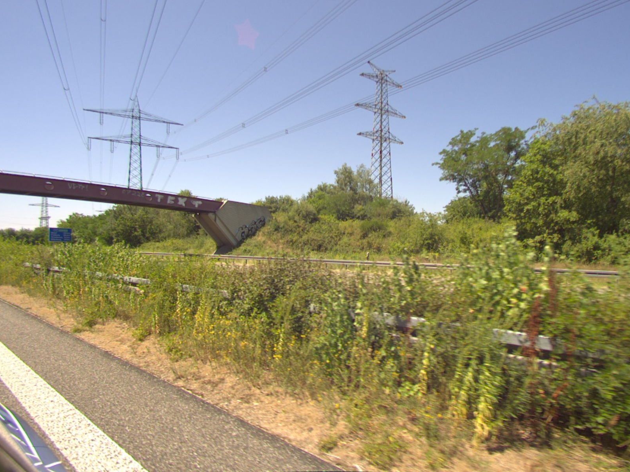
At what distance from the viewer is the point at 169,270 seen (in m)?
7.21

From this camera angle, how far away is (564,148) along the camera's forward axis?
27.8 meters

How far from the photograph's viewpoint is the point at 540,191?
25787 mm

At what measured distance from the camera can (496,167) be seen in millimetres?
39711

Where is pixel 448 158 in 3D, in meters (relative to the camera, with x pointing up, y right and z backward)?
(8.18, 14.57, -42.04)

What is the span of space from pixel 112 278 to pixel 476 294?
7658 mm

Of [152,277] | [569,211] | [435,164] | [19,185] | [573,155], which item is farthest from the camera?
[435,164]

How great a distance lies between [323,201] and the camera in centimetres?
7079

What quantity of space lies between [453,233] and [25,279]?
1143 inches

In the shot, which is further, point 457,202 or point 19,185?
point 457,202

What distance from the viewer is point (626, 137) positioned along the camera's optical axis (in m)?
25.0

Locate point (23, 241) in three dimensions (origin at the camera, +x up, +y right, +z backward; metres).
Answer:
(-0.23, -12.54, -17.58)

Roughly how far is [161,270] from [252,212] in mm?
40150

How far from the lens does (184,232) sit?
233ft

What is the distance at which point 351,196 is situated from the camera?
72.3m

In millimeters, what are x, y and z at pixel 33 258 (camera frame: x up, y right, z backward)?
(-772, -10076, -14579)

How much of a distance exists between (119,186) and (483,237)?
32294 millimetres

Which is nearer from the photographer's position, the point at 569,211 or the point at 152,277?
the point at 152,277

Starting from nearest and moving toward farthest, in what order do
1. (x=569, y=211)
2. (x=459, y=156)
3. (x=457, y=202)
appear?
1. (x=569, y=211)
2. (x=459, y=156)
3. (x=457, y=202)

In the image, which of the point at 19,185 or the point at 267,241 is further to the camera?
the point at 267,241

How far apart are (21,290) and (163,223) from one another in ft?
212

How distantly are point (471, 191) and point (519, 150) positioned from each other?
658cm

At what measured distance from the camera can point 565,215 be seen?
23.6 meters
